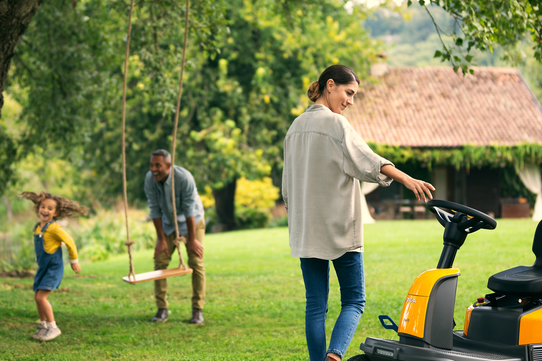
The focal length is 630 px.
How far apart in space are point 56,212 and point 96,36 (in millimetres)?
6005

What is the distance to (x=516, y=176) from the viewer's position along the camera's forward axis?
2577 centimetres

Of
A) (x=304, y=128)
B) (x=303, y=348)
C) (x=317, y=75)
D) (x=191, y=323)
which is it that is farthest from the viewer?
(x=317, y=75)

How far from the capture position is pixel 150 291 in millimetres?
9075

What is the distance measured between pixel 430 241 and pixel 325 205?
37.5 ft

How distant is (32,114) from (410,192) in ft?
58.6

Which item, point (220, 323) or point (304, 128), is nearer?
point (304, 128)

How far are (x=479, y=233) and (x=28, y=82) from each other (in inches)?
429

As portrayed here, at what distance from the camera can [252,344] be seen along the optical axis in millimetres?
5564

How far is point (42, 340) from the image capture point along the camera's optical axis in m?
5.82

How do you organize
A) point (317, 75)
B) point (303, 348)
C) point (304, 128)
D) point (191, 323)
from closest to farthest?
point (304, 128) → point (303, 348) → point (191, 323) → point (317, 75)

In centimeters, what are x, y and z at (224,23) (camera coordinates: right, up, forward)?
(-69, 231, 924)

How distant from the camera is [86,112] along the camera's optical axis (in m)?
11.9

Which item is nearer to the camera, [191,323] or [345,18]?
[191,323]

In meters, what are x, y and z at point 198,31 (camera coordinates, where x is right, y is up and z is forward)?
(-1.01, 2.06, 8.67)

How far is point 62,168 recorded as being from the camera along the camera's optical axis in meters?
32.0

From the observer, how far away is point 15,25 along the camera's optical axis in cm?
601

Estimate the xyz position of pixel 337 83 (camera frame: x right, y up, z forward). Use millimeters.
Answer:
(409, 601, 3881)

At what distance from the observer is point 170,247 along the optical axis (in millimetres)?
6765

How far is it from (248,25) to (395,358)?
2041 cm

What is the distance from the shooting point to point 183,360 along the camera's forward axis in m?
5.05

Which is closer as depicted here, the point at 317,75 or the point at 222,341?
the point at 222,341

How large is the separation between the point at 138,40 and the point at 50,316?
5051mm
